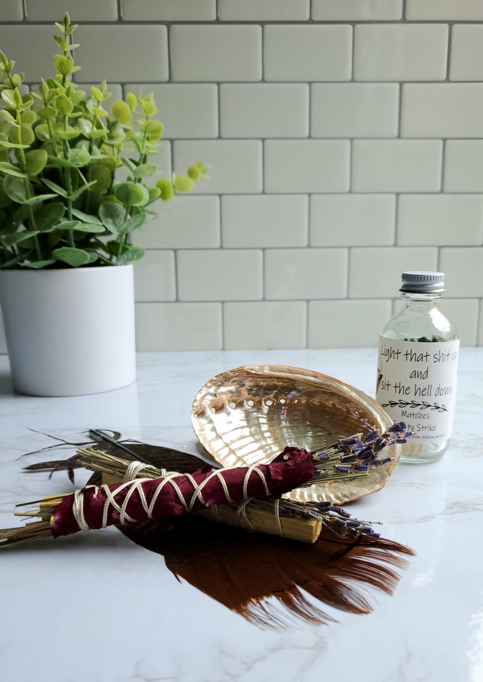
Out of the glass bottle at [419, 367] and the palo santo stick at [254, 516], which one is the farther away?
the glass bottle
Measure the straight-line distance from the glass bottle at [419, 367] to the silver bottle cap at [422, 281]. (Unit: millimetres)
about 49 millimetres
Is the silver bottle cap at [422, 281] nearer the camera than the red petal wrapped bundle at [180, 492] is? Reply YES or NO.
NO
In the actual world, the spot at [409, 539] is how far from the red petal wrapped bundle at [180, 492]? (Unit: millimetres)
about 115 millimetres
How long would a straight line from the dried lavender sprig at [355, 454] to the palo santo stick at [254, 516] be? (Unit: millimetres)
about 58 millimetres
